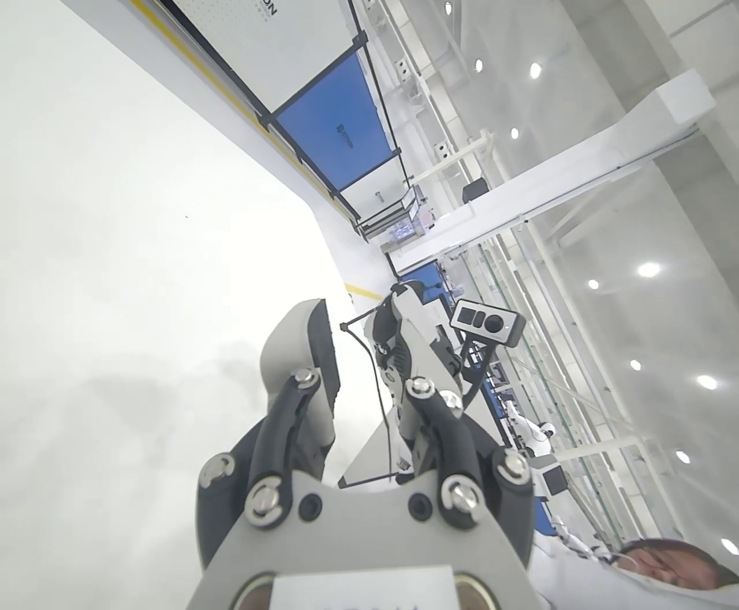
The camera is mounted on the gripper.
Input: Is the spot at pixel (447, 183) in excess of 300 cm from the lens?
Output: yes
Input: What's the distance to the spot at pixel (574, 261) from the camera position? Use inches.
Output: approximately 146.1 in
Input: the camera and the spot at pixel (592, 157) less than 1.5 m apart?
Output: no
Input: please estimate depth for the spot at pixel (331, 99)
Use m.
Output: approximately 2.003 m
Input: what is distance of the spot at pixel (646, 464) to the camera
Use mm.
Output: approximately 3437 mm
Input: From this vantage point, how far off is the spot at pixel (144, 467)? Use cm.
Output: approximately 17.5 cm
